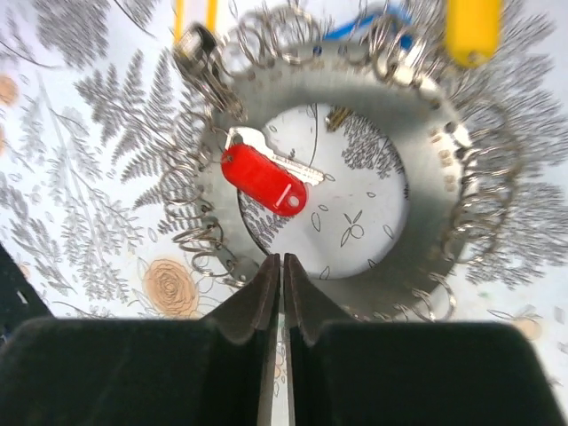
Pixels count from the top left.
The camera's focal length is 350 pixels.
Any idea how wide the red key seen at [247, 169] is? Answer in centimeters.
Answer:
about 2.1 centimeters
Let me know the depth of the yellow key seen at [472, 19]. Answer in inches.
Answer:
about 5.0 inches
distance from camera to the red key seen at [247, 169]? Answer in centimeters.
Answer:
about 17.6 centimeters
